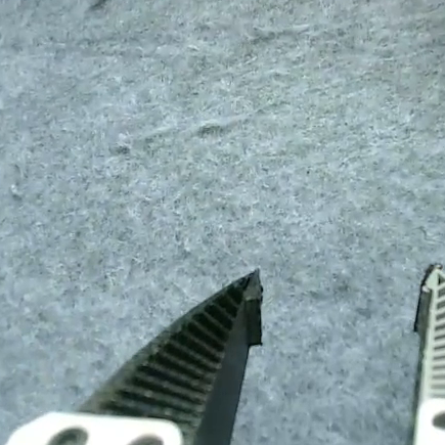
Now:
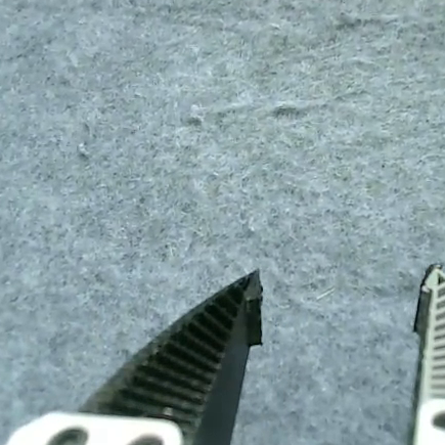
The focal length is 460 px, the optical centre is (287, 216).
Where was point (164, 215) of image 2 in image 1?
[101, 246]
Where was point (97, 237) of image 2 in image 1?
[37, 276]
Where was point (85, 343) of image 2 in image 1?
[34, 383]
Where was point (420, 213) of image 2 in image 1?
[348, 214]
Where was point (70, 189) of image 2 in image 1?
[6, 232]
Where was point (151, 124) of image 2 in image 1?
[81, 157]
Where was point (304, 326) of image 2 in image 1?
hidden
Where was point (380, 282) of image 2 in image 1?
[315, 286]
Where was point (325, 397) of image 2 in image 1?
[274, 406]
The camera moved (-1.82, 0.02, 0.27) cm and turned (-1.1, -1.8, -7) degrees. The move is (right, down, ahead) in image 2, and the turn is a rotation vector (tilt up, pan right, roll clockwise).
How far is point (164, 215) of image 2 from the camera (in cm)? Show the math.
In image 1: (101, 246)
Lens distortion: small
Corrected for the turn = (101, 246) rotated by (1.1, 1.8, 7) degrees = (116, 215)
Parallax in x = 116 - 164 = -48 px
Pixels from centre = 116 - 287 = -171 px
Depth = (focal length * move right - pixels from centre * move ahead) / parallax = (460 * (-1.82) - (-171) * 0.27) / (-48) = (-837.2 - (-46.17)) / (-48) = -791.03 / (-48) = 16.5 cm
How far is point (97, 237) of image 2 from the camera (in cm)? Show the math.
In image 1: (37, 276)
Lens distortion: small
Corrected for the turn = (37, 276) rotated by (1.1, 1.8, 7) degrees = (51, 237)
Parallax in x = 51 - 97 = -46 px
Pixels from centre = 51 - 287 = -236 px
Depth = (focal length * move right - pixels from centre * move ahead) / parallax = (460 * (-1.82) - (-236) * 0.27) / (-46) = (-837.2 - (-63.72)) / (-46) = -773.48 / (-46) = 16.8 cm
